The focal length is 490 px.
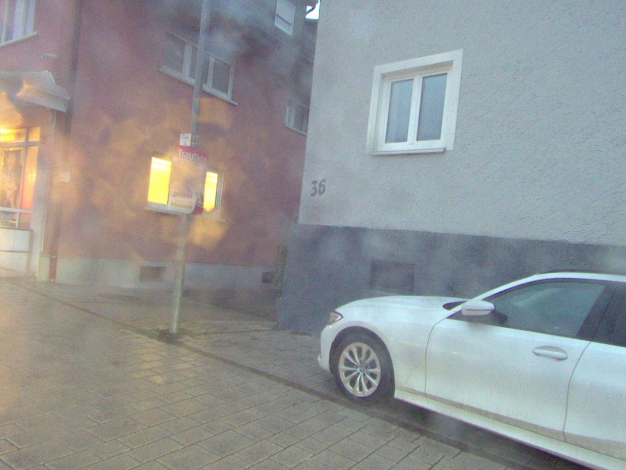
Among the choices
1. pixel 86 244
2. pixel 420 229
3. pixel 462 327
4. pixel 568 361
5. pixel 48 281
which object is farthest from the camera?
pixel 86 244

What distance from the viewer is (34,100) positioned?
30.4 feet

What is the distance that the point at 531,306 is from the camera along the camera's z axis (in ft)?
11.6

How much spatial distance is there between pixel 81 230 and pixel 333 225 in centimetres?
590

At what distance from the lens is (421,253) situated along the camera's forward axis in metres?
6.41

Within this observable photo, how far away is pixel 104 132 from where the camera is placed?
1061 cm

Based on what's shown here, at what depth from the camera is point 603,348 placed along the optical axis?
3131 mm

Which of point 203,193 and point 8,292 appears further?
point 8,292

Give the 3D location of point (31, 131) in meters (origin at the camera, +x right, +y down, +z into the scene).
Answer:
(-5.81, -2.05, 10.22)

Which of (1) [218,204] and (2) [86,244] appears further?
(1) [218,204]

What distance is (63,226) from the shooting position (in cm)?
1001

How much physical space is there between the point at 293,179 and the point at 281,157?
91cm

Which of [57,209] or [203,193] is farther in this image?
[57,209]

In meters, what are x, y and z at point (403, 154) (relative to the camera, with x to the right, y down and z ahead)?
(1.27, -1.08, 6.83)

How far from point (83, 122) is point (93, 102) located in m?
0.47

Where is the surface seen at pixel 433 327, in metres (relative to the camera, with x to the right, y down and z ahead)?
(0.99, 0.73, 3.92)

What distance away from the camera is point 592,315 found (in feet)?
10.7

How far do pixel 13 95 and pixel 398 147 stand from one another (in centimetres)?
707

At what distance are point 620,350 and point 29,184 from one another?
10448mm

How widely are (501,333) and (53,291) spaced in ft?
27.7

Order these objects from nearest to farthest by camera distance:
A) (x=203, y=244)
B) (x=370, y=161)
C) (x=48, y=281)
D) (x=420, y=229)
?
(x=420, y=229), (x=370, y=161), (x=48, y=281), (x=203, y=244)

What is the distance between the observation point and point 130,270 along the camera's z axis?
11311 mm

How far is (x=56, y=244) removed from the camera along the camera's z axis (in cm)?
981
